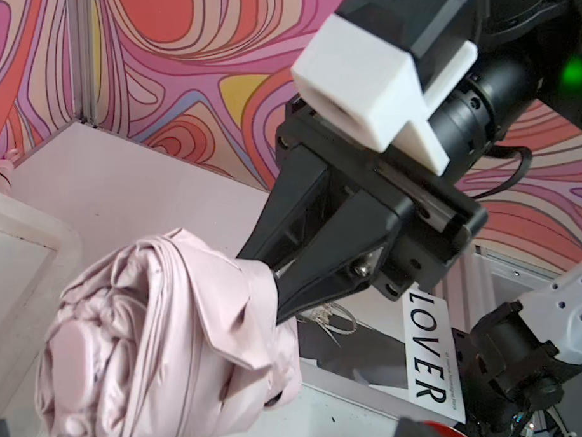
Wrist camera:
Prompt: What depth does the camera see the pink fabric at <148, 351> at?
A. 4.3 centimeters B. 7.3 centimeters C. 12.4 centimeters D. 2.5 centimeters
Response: C

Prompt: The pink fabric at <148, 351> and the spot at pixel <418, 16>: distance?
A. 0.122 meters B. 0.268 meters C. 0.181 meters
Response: A

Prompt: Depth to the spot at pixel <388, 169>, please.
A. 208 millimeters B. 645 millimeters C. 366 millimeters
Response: A

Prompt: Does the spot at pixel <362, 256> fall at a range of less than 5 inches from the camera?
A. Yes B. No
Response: B

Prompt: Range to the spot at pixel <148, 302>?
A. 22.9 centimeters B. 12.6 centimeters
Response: B

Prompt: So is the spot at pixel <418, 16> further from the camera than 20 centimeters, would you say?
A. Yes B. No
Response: B

